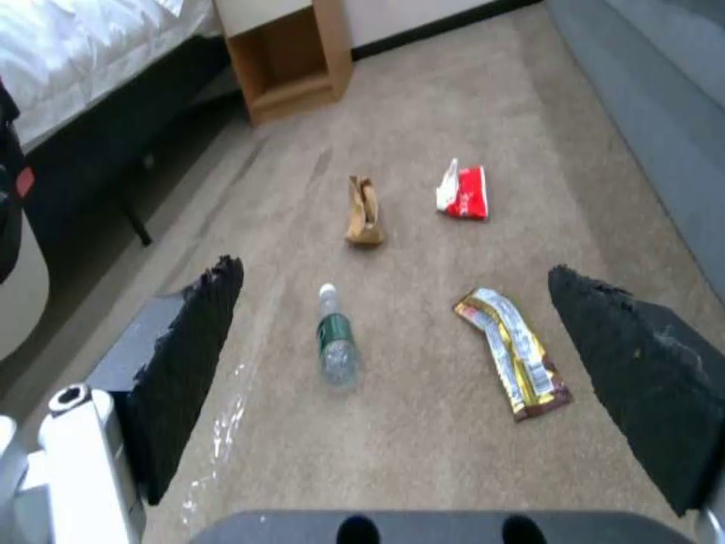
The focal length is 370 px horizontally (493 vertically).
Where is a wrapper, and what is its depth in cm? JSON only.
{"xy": [513, 350], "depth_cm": 50.9}
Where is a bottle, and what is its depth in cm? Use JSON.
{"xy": [337, 343], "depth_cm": 56.1}
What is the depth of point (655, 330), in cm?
8.2
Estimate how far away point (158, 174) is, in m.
1.569
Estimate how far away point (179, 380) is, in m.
0.084
